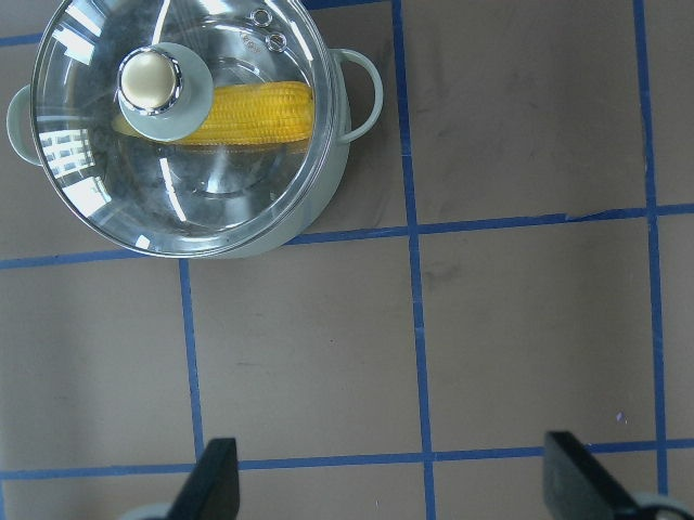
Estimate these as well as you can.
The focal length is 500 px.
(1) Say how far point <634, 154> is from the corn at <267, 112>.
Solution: 0.359 meters
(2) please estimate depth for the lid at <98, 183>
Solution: 0.418 meters
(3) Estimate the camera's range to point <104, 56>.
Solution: 0.424 meters
